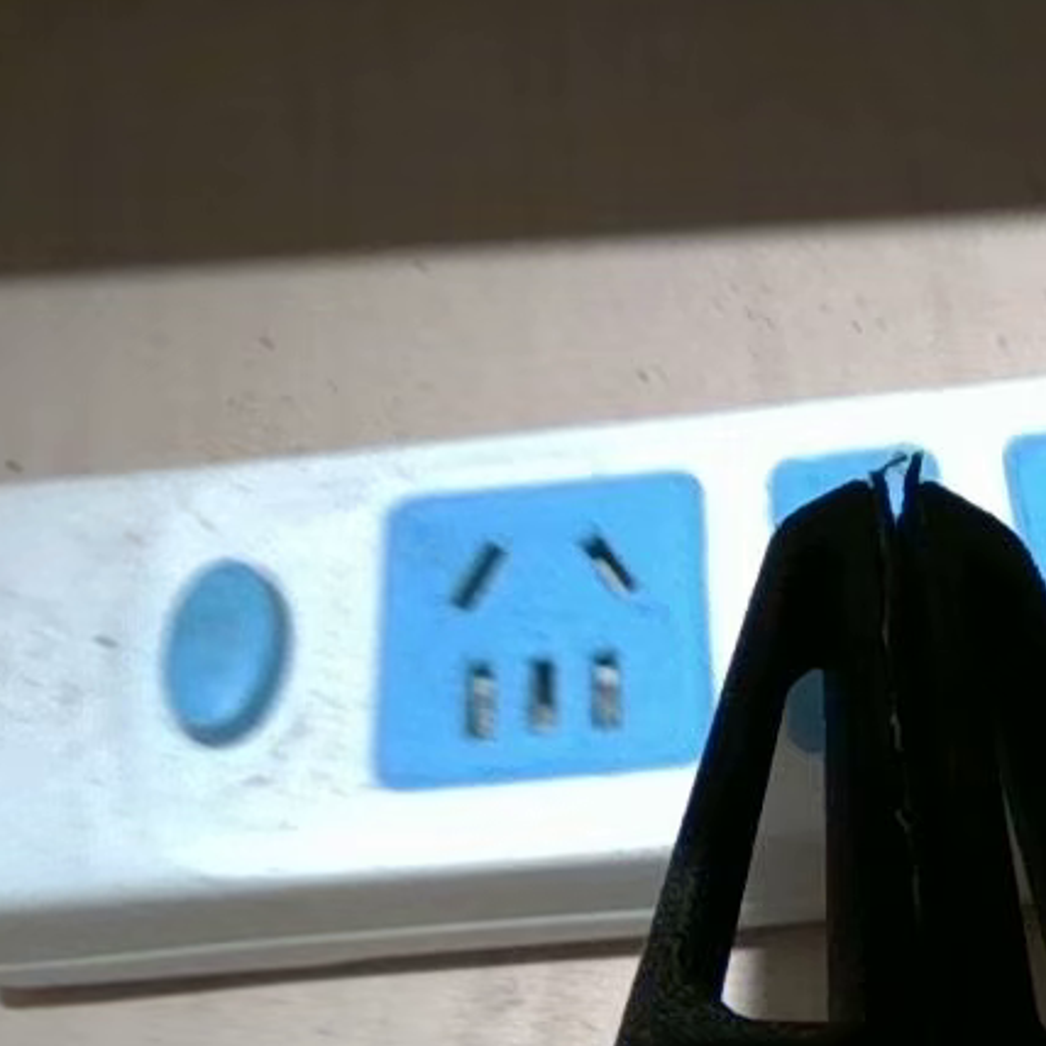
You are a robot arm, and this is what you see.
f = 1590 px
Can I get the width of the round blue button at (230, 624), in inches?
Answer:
Around 0.5 inches.
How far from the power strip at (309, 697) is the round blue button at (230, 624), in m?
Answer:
Around 0.012 metres.
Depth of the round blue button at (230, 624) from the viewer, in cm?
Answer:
Around 15.8 centimetres.
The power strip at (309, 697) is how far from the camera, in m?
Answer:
Around 0.156 metres.
